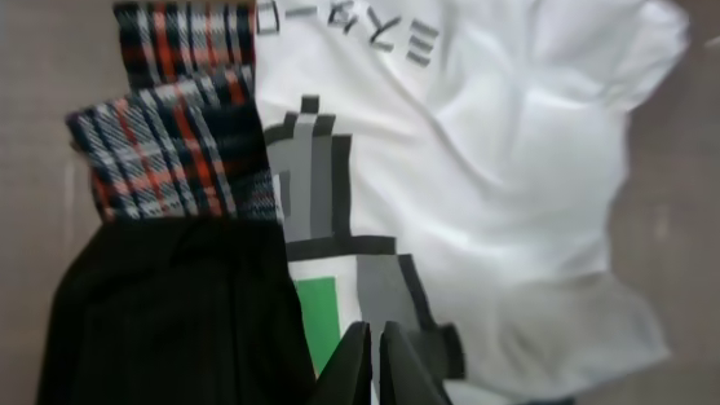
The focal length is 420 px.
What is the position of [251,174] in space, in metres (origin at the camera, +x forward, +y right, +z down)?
(0.180, -0.046, -0.012)

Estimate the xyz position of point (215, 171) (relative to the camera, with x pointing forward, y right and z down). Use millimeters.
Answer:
(175, -59, -13)

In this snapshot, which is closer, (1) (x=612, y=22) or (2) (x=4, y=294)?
(1) (x=612, y=22)

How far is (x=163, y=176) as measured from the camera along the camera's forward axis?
0.549 ft

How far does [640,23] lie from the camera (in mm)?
184

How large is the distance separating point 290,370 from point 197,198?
0.08m

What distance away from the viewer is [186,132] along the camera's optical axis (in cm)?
16.5

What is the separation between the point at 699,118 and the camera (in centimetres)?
29.5

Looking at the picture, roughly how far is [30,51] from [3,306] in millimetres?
155

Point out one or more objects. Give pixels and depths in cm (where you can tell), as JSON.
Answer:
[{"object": "black garment", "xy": [160, 337], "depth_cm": 14.7}, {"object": "white shirt", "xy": [508, 154]}]

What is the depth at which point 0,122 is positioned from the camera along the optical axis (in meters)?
0.26

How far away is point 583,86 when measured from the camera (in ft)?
0.62

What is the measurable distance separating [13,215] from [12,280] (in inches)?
1.55

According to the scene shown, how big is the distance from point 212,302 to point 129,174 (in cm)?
5.9

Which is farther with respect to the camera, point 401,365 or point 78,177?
point 78,177

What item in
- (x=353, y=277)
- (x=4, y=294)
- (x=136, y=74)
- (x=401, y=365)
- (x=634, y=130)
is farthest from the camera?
(x=634, y=130)

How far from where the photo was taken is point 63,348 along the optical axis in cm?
14.9

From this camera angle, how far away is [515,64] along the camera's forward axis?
0.18 m
